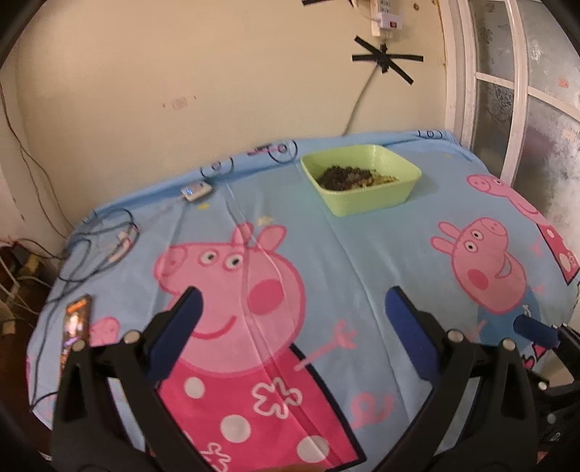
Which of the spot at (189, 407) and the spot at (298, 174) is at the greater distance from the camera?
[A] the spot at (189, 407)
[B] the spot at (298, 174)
[B] the spot at (298, 174)
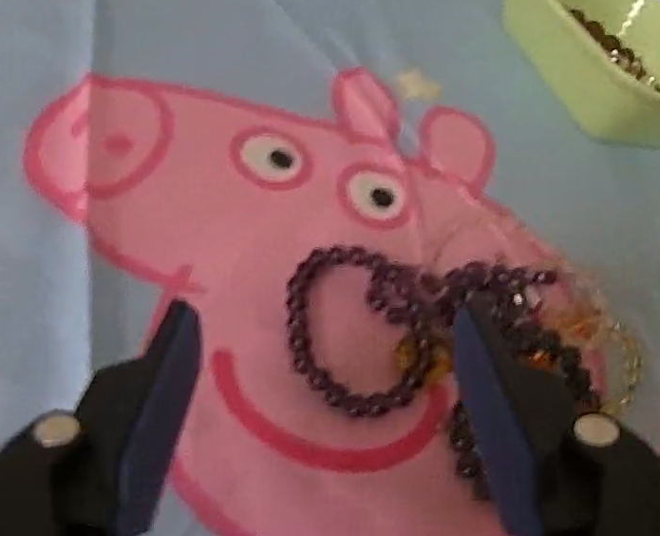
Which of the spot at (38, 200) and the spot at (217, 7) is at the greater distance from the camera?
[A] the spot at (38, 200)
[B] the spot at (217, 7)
[B] the spot at (217, 7)
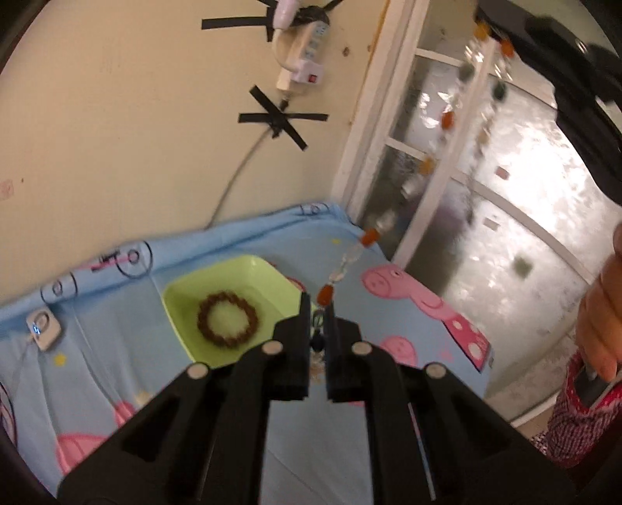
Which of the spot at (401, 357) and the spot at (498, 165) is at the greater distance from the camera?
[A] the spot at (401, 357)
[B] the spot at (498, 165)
[B] the spot at (498, 165)
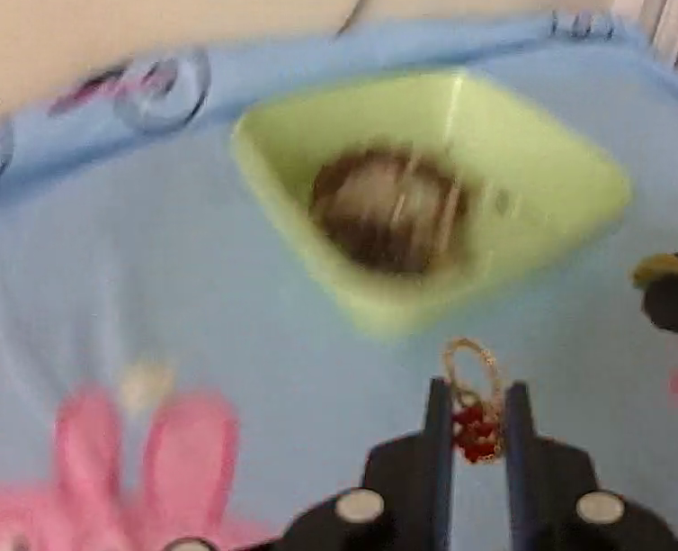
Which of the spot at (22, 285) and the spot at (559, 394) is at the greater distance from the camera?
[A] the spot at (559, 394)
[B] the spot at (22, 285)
[B] the spot at (22, 285)
